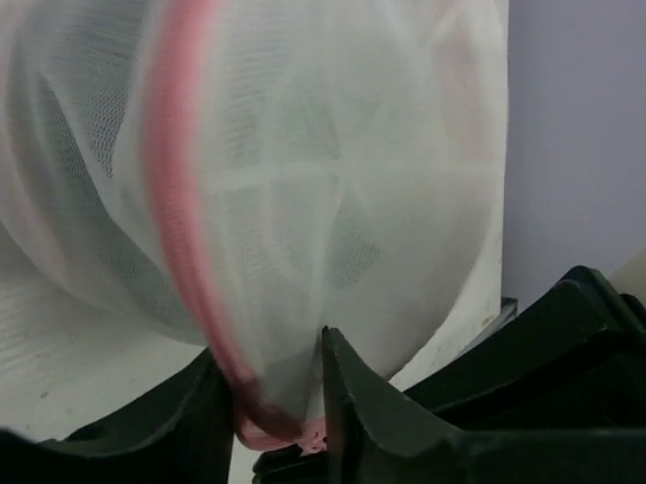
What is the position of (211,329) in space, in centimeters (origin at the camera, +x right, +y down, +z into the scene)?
(-2.7, 2.1, 11.2)

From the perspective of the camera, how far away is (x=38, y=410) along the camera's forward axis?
0.689 feet

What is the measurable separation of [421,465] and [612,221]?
0.709 metres

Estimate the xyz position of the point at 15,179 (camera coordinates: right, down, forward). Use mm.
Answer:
(-120, -24, 177)

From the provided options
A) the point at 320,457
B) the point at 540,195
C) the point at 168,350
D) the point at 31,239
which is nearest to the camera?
the point at 320,457

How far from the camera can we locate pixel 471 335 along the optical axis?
62.7 cm

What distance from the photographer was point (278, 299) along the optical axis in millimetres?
134

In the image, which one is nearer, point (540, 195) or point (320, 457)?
point (320, 457)

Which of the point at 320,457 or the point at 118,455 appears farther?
the point at 320,457

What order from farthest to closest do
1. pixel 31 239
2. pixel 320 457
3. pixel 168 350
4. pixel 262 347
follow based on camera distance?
1. pixel 168 350
2. pixel 31 239
3. pixel 320 457
4. pixel 262 347

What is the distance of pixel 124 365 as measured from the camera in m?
0.242

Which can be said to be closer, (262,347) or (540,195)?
(262,347)

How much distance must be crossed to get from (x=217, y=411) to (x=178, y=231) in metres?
0.041

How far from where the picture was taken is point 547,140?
65.7 cm

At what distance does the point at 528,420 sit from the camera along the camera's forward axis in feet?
0.439

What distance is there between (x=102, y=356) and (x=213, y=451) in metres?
0.173

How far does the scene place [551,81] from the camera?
635 millimetres

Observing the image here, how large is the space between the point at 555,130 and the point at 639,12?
15.7cm

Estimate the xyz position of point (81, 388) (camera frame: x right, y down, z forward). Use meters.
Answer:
(-0.121, 0.074, 0.225)

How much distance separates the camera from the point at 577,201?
0.652m

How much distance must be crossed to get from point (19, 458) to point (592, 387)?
136 millimetres

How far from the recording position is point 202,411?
0.084m

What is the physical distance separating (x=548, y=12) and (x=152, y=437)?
722mm
